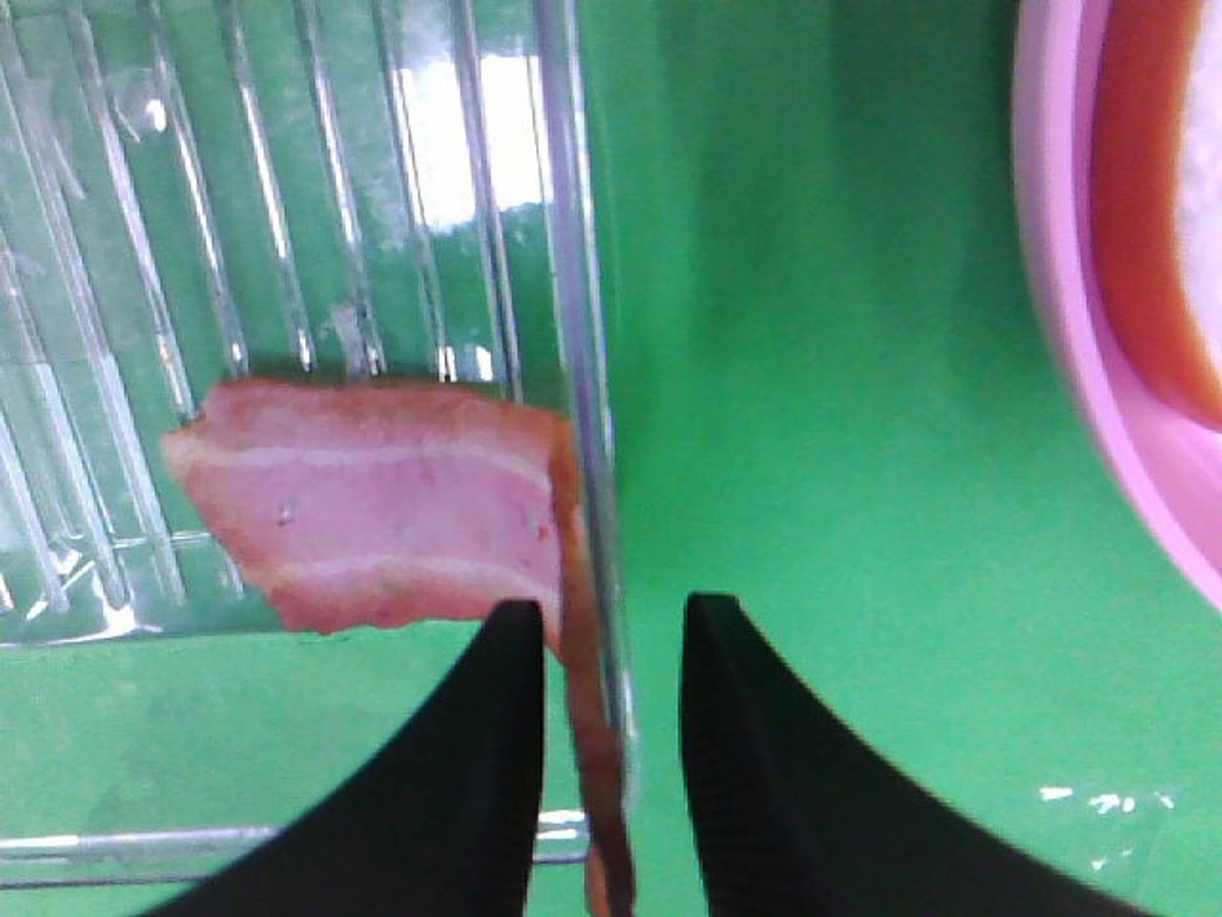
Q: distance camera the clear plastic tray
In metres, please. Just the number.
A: 0.145
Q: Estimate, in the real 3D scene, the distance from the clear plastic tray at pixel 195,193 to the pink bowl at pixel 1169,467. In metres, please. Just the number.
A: 0.153
